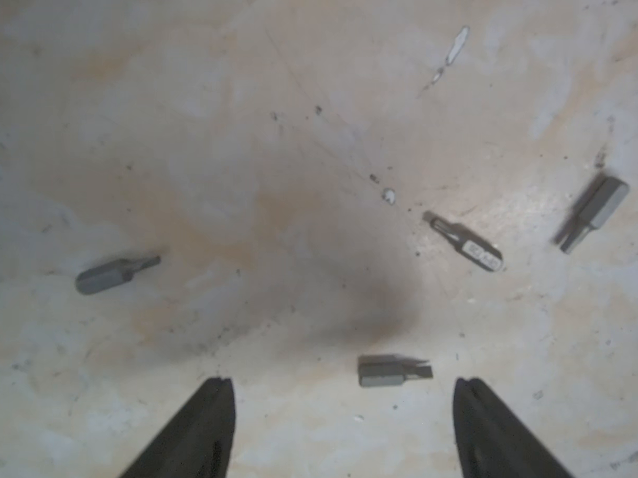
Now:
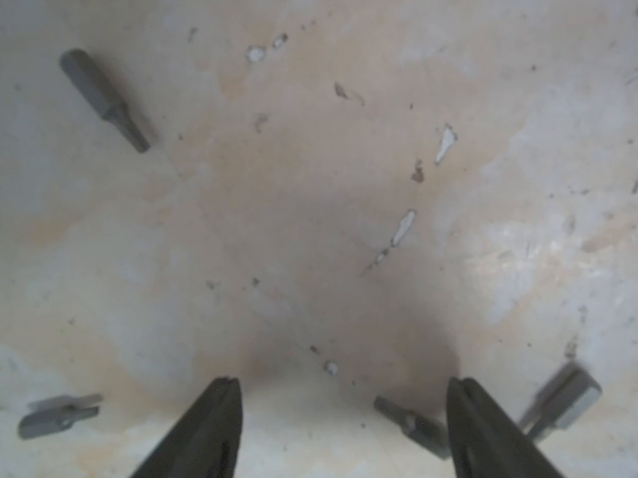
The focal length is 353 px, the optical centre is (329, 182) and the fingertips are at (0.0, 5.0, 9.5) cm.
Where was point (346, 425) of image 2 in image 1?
[402, 255]
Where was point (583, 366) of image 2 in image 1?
[611, 174]
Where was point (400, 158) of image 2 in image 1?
out of view
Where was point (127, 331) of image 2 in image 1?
[187, 173]
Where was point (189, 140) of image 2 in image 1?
out of view
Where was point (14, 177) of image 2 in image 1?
[70, 5]
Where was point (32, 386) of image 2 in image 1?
[85, 243]
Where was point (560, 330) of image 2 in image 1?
[592, 141]
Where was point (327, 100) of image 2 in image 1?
out of view
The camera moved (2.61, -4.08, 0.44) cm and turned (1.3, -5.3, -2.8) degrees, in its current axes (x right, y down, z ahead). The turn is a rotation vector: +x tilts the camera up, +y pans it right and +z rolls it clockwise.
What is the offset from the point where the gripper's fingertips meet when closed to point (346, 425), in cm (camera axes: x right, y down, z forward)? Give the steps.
Same point in image 1: (402, 255)
Lens distortion: small
Without the rotation = (402, 255) rotated by (-1.3, 5.3, 2.8) degrees = (433, 270)
Parallax in y = 270 − 425 = -155 px
Pixels from centre = 270 − 182 = 88 px
Depth = (focal length × move down − pixels from centre × move ahead) / parallax = (353 × (-4.08) − 88 × 0.44) / (-155) = (-1440.24 − 38.72) / (-155) = -1478.96 / (-155) = 9.5 cm
Right of the camera ≈ 0.5 cm
Down from the camera ≈ 6.1 cm
Offset = (right, down, depth) − fingertips = (0.5, 6.1, 9.5) − (0.0, 5.0, 9.5) = (0.5, 1.1, 0.0) cm
Is that point where the fingertips would close? yes
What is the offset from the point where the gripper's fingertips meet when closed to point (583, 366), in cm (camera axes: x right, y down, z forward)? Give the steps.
Same point in image 1: (611, 174)
Lens distortion: small
Without the rotation = (611, 174) rotated by (-1.3, 5.3, 2.8) degrees = (669, 197)
Parallax in y = 197 − 366 = -169 px
Pixels from centre = 197 − 182 = 15 px
Depth = (focal length × move down − pixels from centre × move ahead) / parallax = (353 × (-4.08) − 15 × 0.44) / (-169) = (-1440.24 − 6.6) / (-169) = -1446.84 / (-169) = 8.6 cm
Right of the camera ≈ 6.2 cm
Down from the camera ≈ 4.2 cm
Offset = (right, down, depth) − fingertips = (6.2, 4.2, 8.6) − (0.0, 5.0, 9.5) = (6.2, -0.8, -0.9) cm
Is that point where the fingertips would close? no
